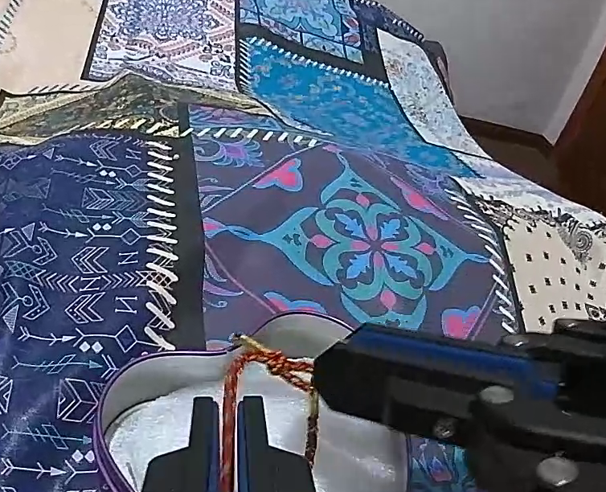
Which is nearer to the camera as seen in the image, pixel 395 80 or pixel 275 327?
pixel 275 327

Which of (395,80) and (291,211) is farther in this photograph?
(395,80)

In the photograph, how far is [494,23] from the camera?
5.501ft

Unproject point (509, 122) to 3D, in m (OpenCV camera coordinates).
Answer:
(0.955, -0.572, 2.088)

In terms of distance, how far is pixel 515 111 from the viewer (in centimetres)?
204.4

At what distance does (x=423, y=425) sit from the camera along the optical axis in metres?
0.10

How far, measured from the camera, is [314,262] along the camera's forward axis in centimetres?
24.4

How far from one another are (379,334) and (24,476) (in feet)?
0.40

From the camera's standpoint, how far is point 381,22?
29.64 inches

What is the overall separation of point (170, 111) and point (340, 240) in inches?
5.66

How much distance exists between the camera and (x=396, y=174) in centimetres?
32.8

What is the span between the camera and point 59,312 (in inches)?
6.91

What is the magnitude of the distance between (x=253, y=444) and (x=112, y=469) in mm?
58

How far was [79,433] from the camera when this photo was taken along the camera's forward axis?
5.76 inches

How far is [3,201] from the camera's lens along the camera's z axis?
20.6 centimetres

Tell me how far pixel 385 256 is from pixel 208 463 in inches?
7.37

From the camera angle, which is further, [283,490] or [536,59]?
[536,59]

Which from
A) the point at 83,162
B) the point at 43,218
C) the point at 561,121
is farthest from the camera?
the point at 561,121

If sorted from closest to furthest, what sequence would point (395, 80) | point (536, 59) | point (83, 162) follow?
point (83, 162) < point (395, 80) < point (536, 59)

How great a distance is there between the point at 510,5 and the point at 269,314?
6.241 feet

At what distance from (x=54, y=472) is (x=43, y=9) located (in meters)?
0.53

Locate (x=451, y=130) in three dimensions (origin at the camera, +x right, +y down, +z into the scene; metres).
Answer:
(0.212, -0.164, 0.668)

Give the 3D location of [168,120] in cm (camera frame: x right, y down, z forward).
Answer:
(-8.3, -8.1, 29.7)
